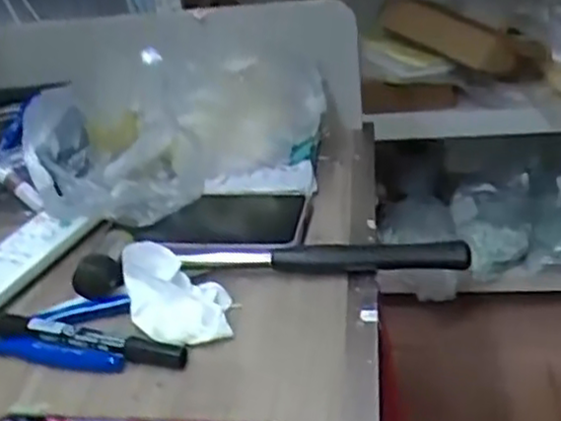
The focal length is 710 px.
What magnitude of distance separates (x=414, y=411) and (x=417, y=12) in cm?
76.3

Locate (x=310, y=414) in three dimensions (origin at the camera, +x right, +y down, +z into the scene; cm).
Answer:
(1.6, 11.0, 38.6)

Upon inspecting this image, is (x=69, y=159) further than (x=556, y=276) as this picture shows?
No

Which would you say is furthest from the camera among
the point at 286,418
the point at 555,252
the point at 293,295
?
the point at 555,252

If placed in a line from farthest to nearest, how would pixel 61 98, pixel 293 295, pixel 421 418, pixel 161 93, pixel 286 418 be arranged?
pixel 421 418 → pixel 161 93 → pixel 61 98 → pixel 293 295 → pixel 286 418

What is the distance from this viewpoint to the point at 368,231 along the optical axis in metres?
0.534

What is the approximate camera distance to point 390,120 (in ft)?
4.080

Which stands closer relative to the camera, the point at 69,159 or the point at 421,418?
the point at 69,159

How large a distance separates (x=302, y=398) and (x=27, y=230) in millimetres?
275

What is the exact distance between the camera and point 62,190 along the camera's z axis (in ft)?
1.756

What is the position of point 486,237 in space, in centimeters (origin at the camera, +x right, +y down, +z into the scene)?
(40.7, 5.3, 140.6)

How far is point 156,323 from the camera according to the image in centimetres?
45.2

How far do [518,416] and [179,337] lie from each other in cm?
99.6

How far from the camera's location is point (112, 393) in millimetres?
419

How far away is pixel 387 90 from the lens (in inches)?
50.54

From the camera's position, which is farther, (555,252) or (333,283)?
(555,252)

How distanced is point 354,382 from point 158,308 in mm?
136

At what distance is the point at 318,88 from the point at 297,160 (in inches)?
2.81

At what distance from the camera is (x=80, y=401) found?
16.37 inches

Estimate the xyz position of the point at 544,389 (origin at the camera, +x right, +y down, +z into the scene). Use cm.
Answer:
(47.5, 32.3, 128.2)

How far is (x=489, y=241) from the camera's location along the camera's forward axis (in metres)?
1.406

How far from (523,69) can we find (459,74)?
4.40 inches

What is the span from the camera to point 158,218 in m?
0.550
